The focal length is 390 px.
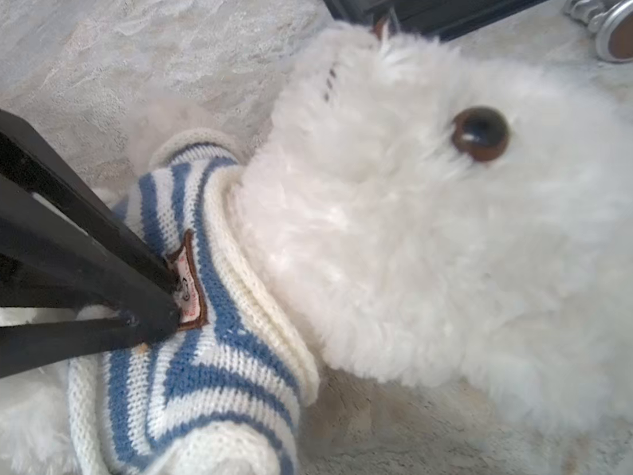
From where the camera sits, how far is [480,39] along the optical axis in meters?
0.288

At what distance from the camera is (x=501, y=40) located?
0.284 meters

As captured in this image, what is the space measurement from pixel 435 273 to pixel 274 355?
1.99 inches

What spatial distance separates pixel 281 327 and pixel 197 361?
0.027m

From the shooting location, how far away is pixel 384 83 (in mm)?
130

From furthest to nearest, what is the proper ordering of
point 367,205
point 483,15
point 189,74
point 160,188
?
point 189,74 → point 483,15 → point 160,188 → point 367,205

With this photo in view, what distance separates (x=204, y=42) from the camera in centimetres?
34.3

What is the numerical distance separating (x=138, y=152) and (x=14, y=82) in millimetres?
223

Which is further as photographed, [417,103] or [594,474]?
[594,474]

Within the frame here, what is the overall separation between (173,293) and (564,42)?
0.867 ft

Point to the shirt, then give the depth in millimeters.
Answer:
(221, 383), 102 millimeters

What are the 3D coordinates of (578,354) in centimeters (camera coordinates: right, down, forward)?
(7.3, 3.3, 12.8)

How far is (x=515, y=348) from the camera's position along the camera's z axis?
12.4 centimetres

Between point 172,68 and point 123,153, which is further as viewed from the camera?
point 172,68

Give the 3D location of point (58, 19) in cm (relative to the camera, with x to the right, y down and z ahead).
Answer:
(-29.3, -23.2, 41.9)

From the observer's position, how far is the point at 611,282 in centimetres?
12.7

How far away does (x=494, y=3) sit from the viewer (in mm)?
290

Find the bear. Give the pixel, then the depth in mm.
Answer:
[442, 257], 120 mm

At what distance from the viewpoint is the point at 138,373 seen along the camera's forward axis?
0.113 m
